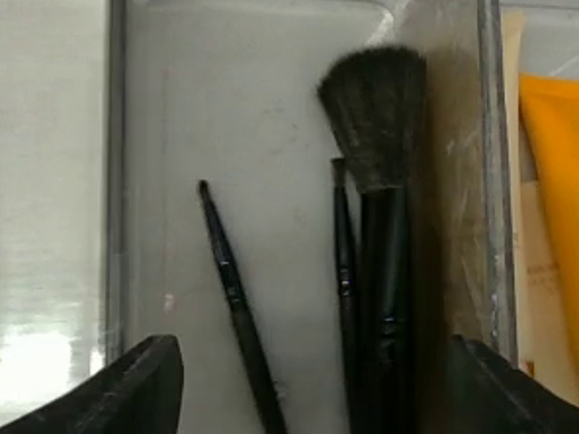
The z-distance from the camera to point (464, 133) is 18.2 centimeters.
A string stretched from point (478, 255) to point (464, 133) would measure 2.9 centimeters.
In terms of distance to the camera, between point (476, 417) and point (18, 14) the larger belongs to point (18, 14).
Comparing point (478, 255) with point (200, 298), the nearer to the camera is point (478, 255).
